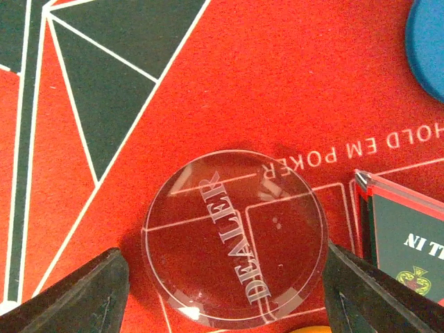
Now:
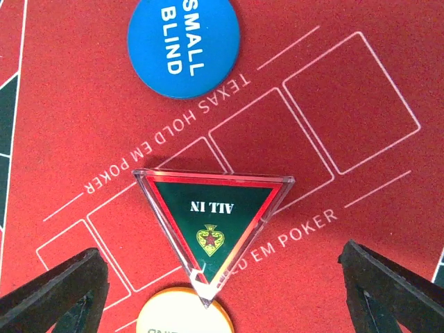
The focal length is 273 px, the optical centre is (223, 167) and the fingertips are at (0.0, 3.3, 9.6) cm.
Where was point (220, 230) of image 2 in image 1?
[429, 279]
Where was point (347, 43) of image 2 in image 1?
out of view
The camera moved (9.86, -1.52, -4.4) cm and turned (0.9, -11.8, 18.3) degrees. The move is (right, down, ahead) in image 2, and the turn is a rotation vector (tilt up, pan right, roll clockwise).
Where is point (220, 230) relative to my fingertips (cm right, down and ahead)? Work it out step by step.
Match in image 1: (429, 279)
Lens distortion: small
Corrected for the turn = (429, 279) rotated by (-0.9, 11.8, -18.3) degrees = (571, 213)
Shift in x = 571 − 220 = 351 px
Pixels from centre = 571 − 223 = 348 px
Depth = (focal length × move right − pixels from centre × move ahead) ÷ shift = (273 × 9.86 − 348 × (-4.4)) ÷ 351 = (2691.78 − (-1531.2)) ÷ 351 = 4222.98 ÷ 351 = 12.0 cm
Right of the camera = (x − centre x) × depth ÷ focal length = (220 − 223) × 12.0 ÷ 273 = -0.1 cm
Down from the camera = (y − centre y) × depth ÷ focal length = (230 − 167) × 12.0 ÷ 273 = 2.8 cm
Offset = (right, down, depth) − fingertips = (-0.1, 2.8, 12.0) − (0.0, 3.3, 9.6) = (-0.1, -0.5, 2.4) cm
Would closing now pinch that exact spot? no
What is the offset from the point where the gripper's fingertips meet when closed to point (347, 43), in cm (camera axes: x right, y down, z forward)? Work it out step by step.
Match in image 1: out of view, so can't triangulate
Depth ≈ 10.5 cm
Right of the camera ≈ 4.9 cm
Down from the camera ≈ -4.9 cm
Offset = (right, down, depth) − fingertips = (4.9, -4.9, 10.5) − (0.0, 3.3, 9.6) = (4.9, -8.2, 0.9) cm
Would closing now pinch that exact spot? no
